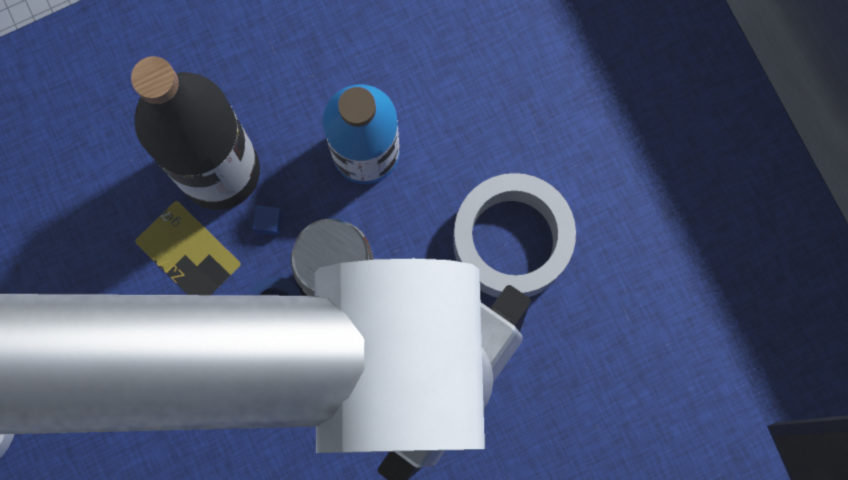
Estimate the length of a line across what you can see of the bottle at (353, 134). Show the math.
Actual span ≈ 5.9 cm
Endpoints: (326, 137), (397, 131)
Apparent span = √((397 − 326)² + (137 − 131)²) = 71 px
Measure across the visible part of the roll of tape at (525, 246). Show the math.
Actual span ≈ 10.7 cm
Endpoints: (470, 192), (556, 277)
Apparent span = √((556 − 470)² + (277 − 192)²) = 121 px
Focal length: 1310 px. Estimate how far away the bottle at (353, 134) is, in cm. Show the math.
Depth = focal length × actual span / apparent span = 1310 × 5.9 / 71 = 108.9 cm
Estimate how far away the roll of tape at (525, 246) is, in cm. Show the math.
Depth = focal length × actual span / apparent span = 1310 × 10.7 / 121 = 115.8 cm
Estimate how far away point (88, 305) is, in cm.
57.3
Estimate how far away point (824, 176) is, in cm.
129.0
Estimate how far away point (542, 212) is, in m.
1.202
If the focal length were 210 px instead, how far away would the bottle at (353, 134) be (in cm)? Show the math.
Depth = focal length × actual span / apparent span = 210 × 5.9 / 71 = 17.5 cm
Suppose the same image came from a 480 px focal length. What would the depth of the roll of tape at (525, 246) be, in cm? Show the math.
Depth = focal length × actual span / apparent span = 480 × 10.7 / 121 = 42.4 cm
